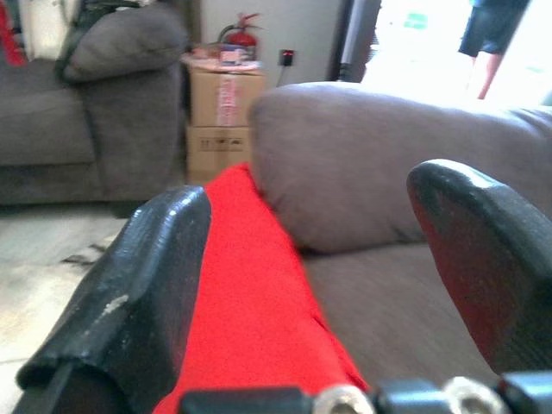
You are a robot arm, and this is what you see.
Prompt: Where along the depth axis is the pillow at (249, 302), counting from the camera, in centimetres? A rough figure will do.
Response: Around 30 cm.

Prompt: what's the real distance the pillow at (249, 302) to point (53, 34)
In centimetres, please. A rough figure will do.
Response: Around 96 cm.

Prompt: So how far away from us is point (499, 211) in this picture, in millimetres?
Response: It's 69 mm away.

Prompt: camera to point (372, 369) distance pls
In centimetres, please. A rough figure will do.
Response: Somewhere near 30 cm.

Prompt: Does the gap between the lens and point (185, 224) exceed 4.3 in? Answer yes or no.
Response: No.

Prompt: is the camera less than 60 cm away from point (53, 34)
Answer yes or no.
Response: No.

